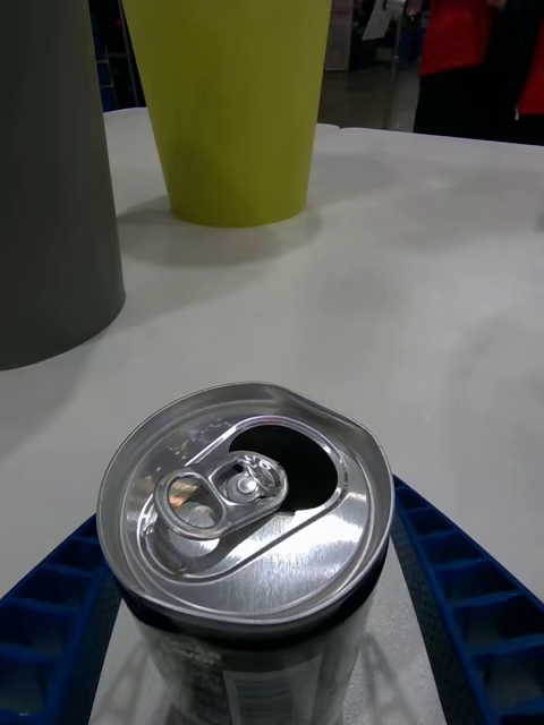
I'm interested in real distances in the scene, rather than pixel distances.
range the spot at pixel (20, 239) to the spot at pixel (357, 90) = 468.5 cm
the spot at pixel (20, 239) camera depth = 24.4 cm
the spot at pixel (171, 141) depth (from camera) = 42.8 cm
